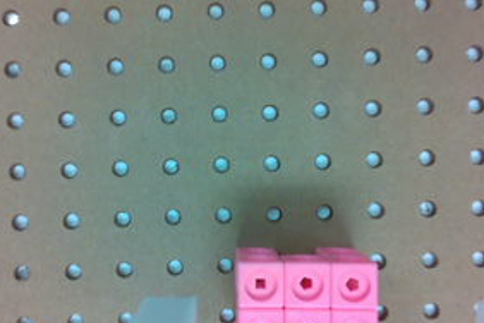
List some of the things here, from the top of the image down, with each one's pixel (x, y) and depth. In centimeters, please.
1. pink toy block: [258, 279]; 23.0 cm
2. pink toy block: [354, 280]; 22.8 cm
3. pink toy block: [308, 284]; 22.9 cm

